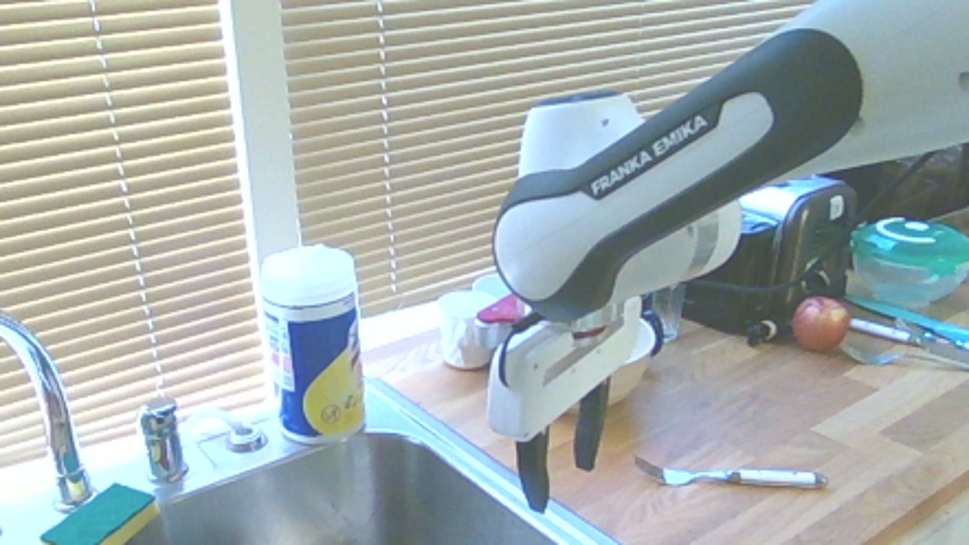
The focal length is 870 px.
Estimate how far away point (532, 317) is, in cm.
67.8
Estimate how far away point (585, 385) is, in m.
0.741
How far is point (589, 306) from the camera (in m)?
0.551
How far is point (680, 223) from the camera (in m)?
0.478
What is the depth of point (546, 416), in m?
0.697
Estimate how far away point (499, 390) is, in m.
0.675
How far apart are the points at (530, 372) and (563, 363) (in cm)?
5.7
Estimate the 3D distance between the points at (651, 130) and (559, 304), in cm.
12.7
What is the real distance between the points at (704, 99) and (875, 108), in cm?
7.7
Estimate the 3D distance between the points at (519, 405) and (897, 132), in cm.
32.9
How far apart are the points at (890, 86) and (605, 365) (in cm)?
39.7
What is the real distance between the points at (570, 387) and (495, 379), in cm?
8.2
